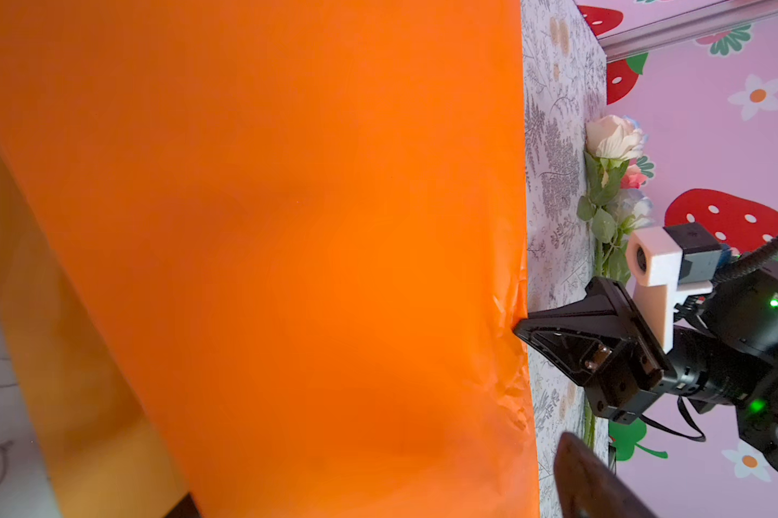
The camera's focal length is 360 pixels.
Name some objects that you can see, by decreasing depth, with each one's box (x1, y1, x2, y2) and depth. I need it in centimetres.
pink flower: [621, 164, 647, 189], 57.5 cm
white rose: [586, 115, 646, 161], 48.3 cm

